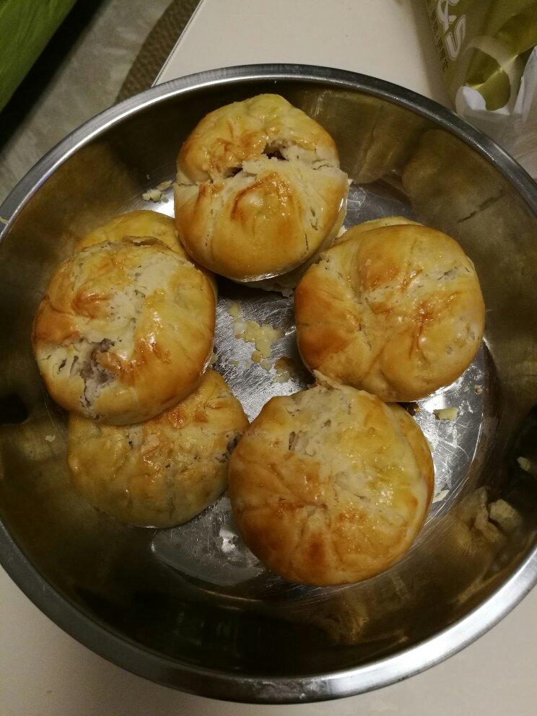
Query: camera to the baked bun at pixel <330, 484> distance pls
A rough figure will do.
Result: Close to 24 cm.
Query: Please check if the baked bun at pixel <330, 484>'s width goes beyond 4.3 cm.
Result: Yep.
